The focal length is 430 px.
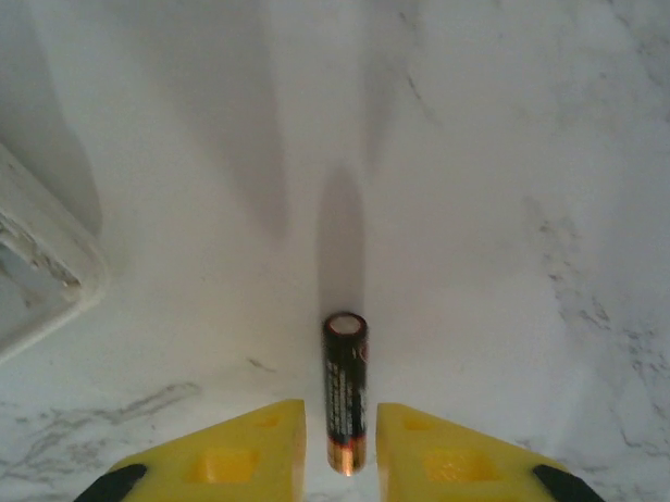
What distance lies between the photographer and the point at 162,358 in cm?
9.3

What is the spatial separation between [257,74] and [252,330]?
0.053 metres

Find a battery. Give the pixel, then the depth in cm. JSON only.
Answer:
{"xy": [345, 390], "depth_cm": 9.6}

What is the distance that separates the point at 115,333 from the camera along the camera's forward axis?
8.8cm

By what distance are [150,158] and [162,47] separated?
0.060ft

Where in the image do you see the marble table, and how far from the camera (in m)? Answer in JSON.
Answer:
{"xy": [513, 157], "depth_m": 0.091}

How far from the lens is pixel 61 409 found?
93mm

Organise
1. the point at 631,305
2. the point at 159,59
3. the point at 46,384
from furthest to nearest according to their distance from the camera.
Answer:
the point at 631,305 > the point at 46,384 > the point at 159,59

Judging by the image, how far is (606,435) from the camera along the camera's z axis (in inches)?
5.70

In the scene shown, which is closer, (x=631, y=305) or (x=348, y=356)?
(x=348, y=356)

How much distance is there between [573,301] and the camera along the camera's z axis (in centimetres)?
11.3

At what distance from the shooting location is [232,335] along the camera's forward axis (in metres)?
0.094

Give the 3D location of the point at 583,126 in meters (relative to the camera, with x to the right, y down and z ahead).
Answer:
(0.053, -0.027, 0.091)

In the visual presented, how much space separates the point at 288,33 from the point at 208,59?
14mm

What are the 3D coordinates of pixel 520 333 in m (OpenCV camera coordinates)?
(0.050, 0.022, 0.114)

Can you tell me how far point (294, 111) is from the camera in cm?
7.7

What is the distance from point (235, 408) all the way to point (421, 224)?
6.2cm

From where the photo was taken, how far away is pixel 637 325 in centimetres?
12.3

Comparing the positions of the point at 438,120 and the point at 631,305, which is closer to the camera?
the point at 438,120
